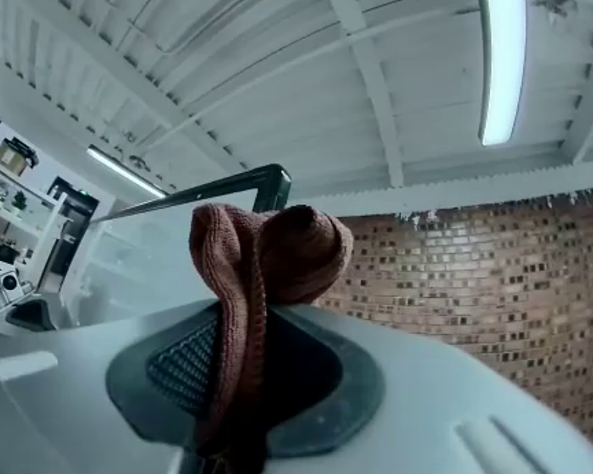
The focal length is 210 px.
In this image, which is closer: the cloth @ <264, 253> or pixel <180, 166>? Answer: The cloth @ <264, 253>.
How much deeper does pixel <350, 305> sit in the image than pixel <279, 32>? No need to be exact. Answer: Around 79 centimetres.
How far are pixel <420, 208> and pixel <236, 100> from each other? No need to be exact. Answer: Around 164 centimetres.
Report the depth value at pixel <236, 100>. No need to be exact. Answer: Around 125 centimetres.
